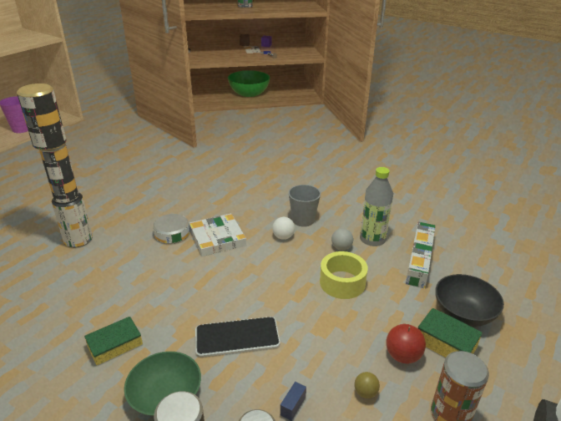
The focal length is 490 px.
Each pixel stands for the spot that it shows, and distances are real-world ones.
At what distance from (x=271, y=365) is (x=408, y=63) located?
190.4cm

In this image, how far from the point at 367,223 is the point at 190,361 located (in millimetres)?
522

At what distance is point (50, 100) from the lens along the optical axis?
0.977 meters

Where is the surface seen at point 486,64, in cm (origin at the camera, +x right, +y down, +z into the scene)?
(100.6, -71.1, 237.5)

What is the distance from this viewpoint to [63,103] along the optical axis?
1.780 m

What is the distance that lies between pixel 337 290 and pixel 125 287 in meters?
0.452

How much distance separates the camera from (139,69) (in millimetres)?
1656

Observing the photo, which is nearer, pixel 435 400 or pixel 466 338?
pixel 435 400

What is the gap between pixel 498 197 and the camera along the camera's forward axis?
137.0cm

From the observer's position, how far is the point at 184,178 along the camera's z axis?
143.8cm

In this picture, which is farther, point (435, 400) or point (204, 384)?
point (204, 384)

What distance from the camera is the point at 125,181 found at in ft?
4.654

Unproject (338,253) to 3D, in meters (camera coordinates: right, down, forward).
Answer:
(0.129, 0.095, 1.081)

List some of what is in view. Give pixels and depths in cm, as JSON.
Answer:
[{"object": "sponge", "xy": [113, 340], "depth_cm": 89.8}, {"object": "cup", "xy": [304, 209], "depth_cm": 120.4}, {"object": "ball", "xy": [342, 239], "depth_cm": 113.4}]

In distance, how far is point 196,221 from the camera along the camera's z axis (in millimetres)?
1217

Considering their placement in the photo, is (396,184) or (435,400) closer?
(435,400)

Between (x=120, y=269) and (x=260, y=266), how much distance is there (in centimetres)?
31.1

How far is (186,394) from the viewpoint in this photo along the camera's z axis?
69.8cm
